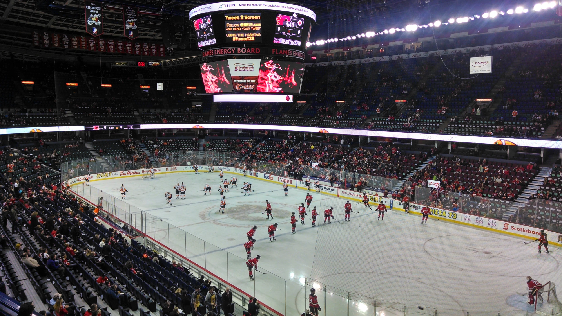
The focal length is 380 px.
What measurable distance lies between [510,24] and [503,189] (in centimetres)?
1750

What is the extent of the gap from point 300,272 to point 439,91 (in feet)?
79.3

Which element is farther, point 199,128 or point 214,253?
point 199,128

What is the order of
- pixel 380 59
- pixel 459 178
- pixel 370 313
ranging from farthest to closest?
pixel 380 59 → pixel 459 178 → pixel 370 313

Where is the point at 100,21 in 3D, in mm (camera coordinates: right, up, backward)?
(-9602, 7247, -20141)

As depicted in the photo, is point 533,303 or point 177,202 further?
point 177,202

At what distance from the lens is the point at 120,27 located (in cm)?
3631

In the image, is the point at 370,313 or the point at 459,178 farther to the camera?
the point at 459,178

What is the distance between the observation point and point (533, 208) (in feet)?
59.7

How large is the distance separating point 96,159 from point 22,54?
16772mm

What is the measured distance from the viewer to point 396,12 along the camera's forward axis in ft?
83.7

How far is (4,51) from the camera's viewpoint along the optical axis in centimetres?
3859

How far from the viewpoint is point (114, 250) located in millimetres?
13812

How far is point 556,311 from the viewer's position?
424 inches

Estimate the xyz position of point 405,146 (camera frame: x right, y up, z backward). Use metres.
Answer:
(10.46, 0.93, -31.94)

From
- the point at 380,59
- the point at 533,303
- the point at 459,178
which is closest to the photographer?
the point at 533,303

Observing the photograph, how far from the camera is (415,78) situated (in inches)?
1379

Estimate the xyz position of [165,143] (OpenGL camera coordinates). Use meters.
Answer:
(-13.23, 1.70, -43.41)

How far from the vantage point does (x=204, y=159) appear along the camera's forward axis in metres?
39.3

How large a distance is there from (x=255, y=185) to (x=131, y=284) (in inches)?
837

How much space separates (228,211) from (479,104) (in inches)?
802

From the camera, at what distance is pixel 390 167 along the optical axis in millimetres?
27984

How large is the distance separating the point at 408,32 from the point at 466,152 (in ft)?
48.2
